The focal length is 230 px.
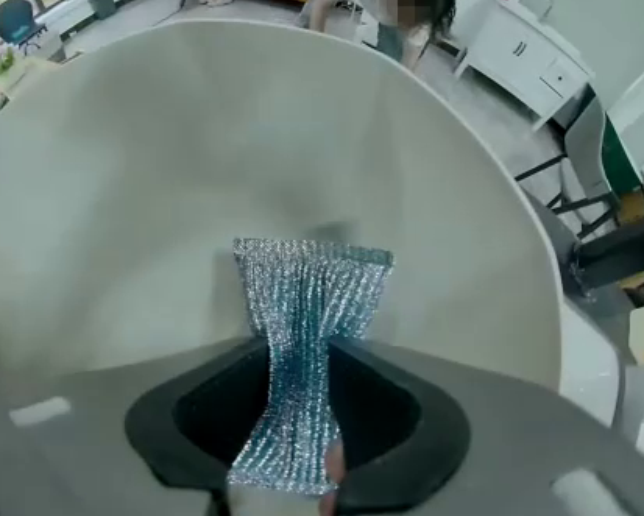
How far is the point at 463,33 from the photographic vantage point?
54.39 inches

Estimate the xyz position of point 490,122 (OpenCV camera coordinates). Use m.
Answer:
(1.335, -0.993, 1.446)

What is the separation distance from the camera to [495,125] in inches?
57.05

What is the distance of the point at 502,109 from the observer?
1.53 meters

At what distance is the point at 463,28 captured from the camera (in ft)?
4.41

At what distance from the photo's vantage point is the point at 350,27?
149.7 cm

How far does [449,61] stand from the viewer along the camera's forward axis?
1.58 metres

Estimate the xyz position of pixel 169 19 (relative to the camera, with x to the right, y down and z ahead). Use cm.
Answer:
(-137.7, -214.5, 122.5)

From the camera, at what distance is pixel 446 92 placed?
1440 millimetres

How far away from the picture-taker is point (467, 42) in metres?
1.43

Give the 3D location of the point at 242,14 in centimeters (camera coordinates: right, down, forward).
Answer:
(-66.2, -210.6, 133.8)

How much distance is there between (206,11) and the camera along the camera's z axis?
130.1 cm
